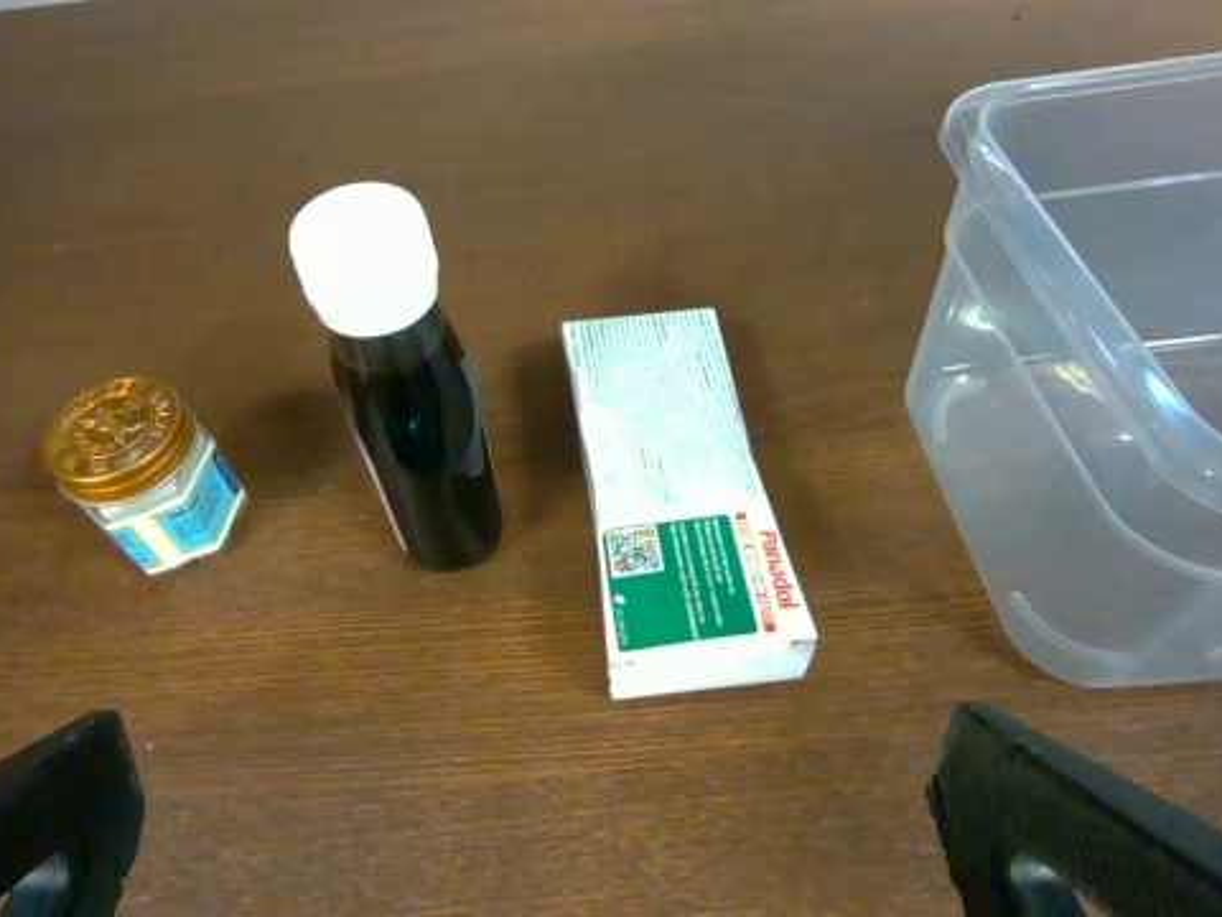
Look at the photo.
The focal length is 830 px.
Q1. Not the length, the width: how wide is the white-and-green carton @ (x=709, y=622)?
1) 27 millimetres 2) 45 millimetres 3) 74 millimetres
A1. 2

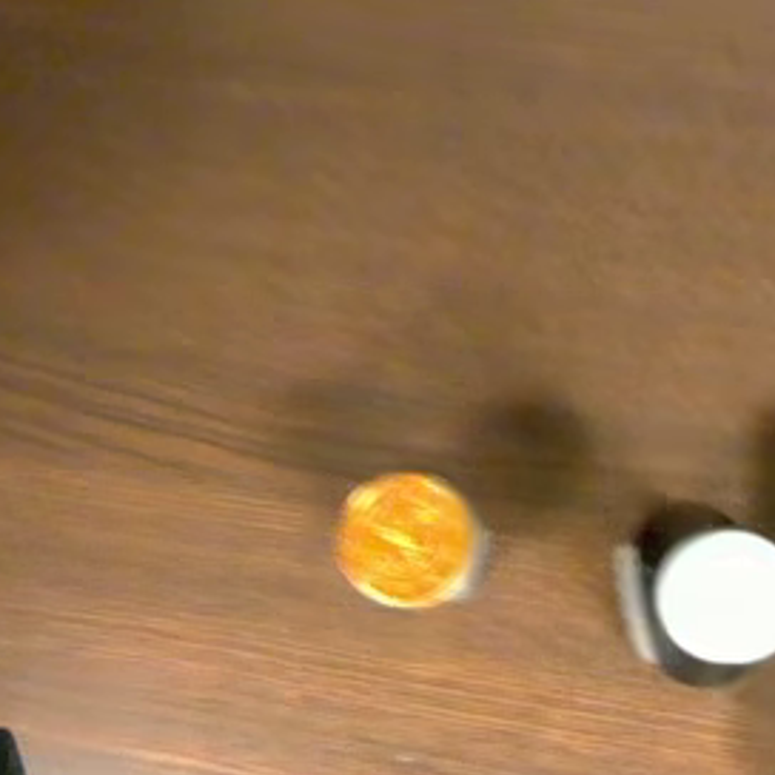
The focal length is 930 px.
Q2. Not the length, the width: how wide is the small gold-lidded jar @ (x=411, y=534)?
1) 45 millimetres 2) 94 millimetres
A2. 1

